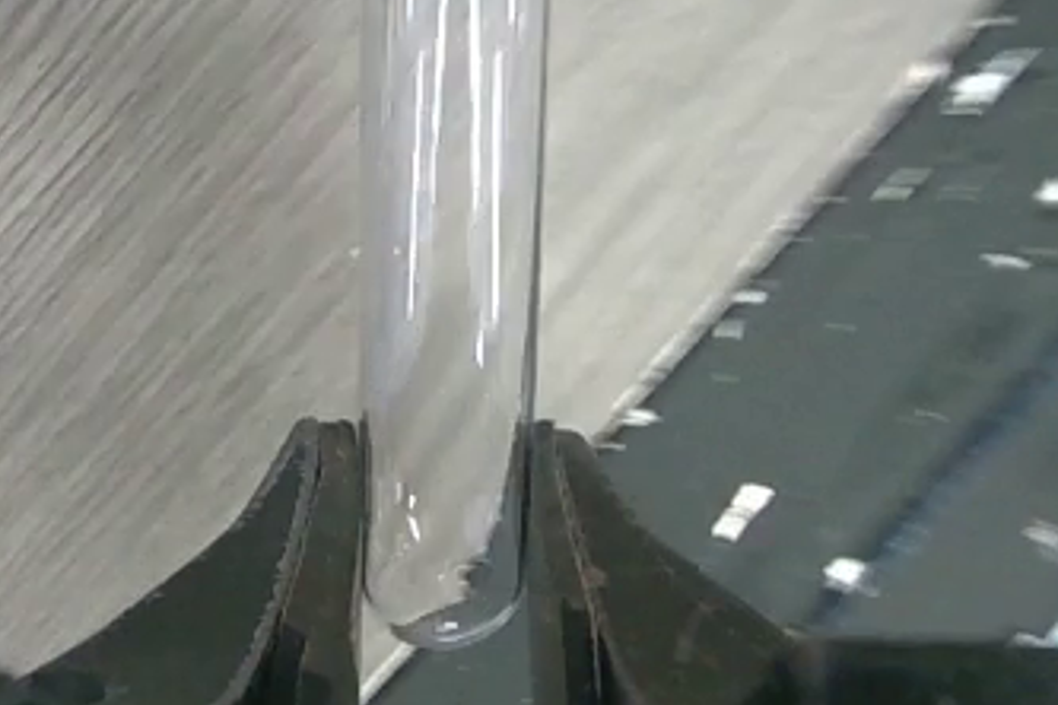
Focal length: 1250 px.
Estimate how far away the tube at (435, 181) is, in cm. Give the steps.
Real size ~ 2.0 cm
Edge pixels: (365, 181), (539, 183)
Size in pixels = sqrt((539 - 365)**2 + (183 - 181)**2) = 174 px
Depth = focal length * real size / size in pixels = 1250 * 2.0 / 174 = 14.4 cm
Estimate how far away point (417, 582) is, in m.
0.15
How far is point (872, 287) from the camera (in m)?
0.24
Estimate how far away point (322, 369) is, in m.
0.23
